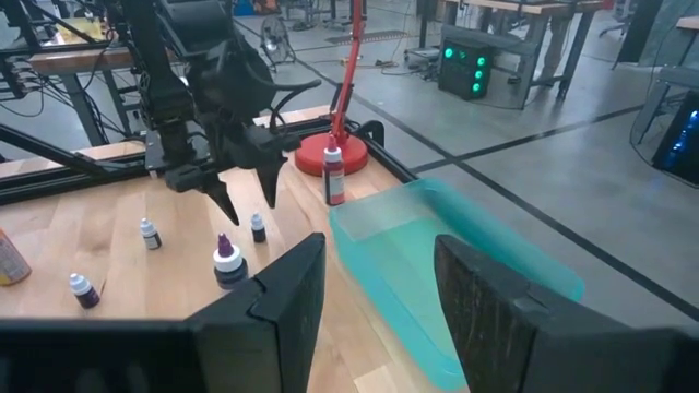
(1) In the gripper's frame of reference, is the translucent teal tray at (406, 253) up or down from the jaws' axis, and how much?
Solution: 196 millimeters down
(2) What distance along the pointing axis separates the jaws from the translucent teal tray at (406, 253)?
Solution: 343 millimeters
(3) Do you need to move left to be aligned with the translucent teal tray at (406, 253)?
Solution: no
